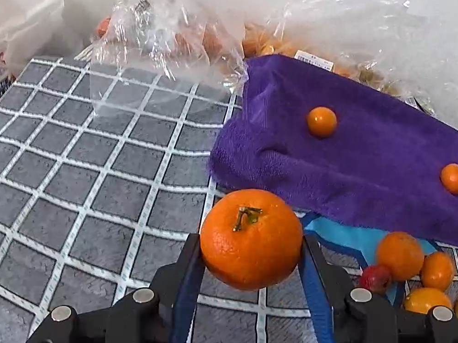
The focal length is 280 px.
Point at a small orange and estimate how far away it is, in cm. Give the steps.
Position in the image: (251, 233)
Edge pixels: (199, 239), (301, 239)
Size in the image = 301 - 199 = 102 px
Physical size ≈ 3.9 cm
Distance from the camera = focal length · physical size / size in the image = 280 · 3.9 / 102 = 10.7 cm
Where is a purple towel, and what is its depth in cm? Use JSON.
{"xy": [374, 173], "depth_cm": 27.4}
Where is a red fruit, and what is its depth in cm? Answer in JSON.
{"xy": [376, 279], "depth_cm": 17.2}
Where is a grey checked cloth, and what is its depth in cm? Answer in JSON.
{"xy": [60, 204], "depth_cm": 16.4}
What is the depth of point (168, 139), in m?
0.238
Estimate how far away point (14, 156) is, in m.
0.174
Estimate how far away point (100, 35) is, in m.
0.336
